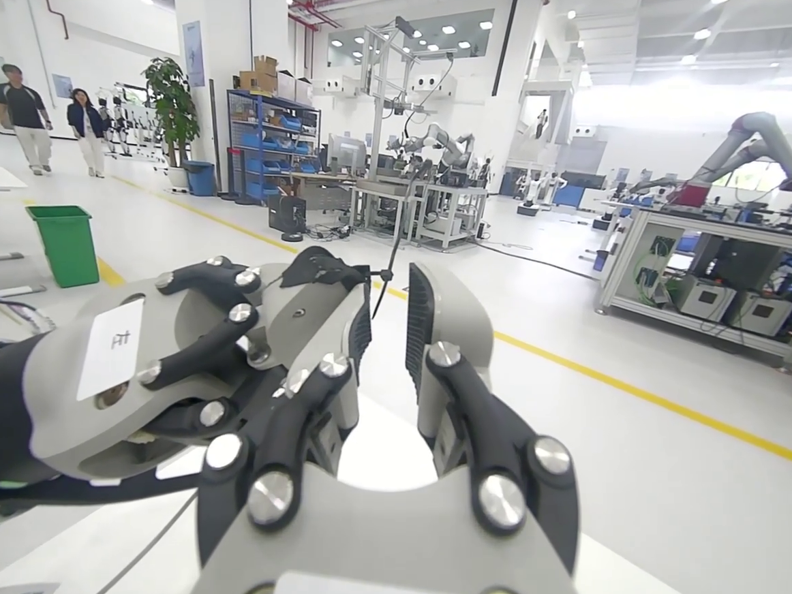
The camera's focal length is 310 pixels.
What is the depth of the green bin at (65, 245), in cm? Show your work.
Real size ≈ 50.5 cm
Opposite edges: (57, 205), (69, 287)
Size in the image = √((69 − 57)² + (287 − 205)²) = 83 px
Distance from the camera = focal length × real size / size in the image = 310 × 50.5 / 83 = 188.6 cm
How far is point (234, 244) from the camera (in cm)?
312.3
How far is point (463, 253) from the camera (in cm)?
395.3
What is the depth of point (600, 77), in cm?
565.1
